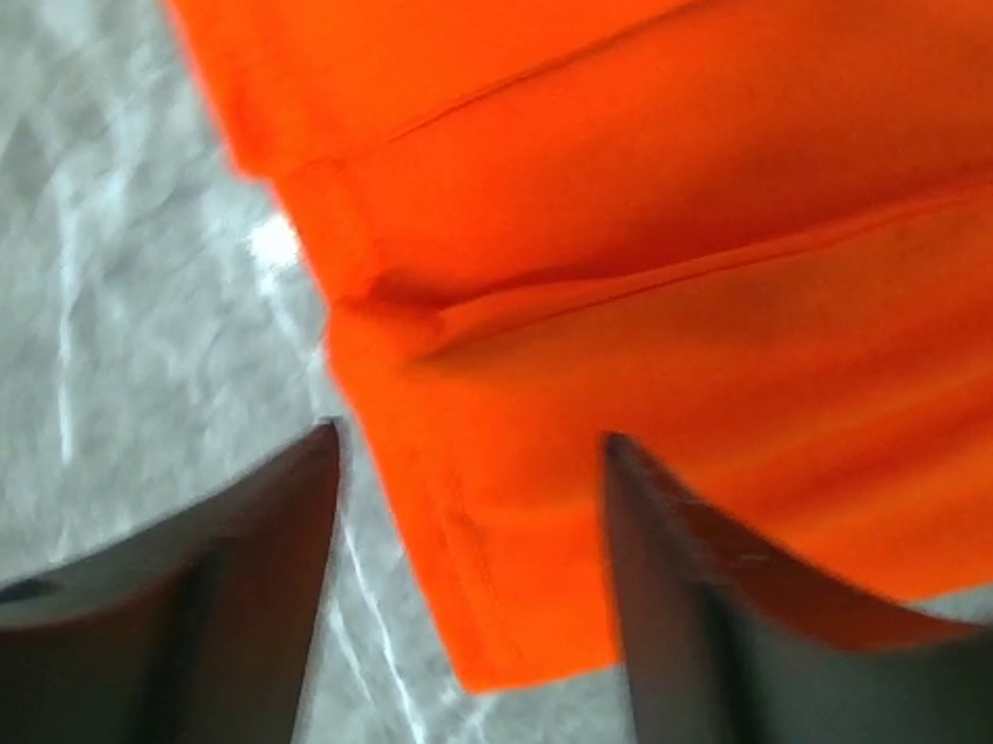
Relative to the jaws, the side-to-side position of the orange shirt @ (753, 157) is 2.3 inches to the right.
The approach-axis offset between the TCP and the orange shirt @ (753, 157) is 2.3 inches.
